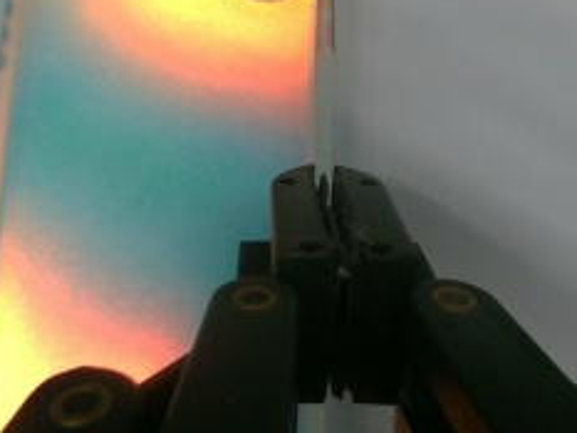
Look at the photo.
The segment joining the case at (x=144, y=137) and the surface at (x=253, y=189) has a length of 2.2 cm.
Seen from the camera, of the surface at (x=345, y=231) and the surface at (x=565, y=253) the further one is the surface at (x=565, y=253).
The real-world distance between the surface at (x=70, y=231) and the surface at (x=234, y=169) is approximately 3.1 cm.
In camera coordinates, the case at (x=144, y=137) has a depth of 9.8 cm.
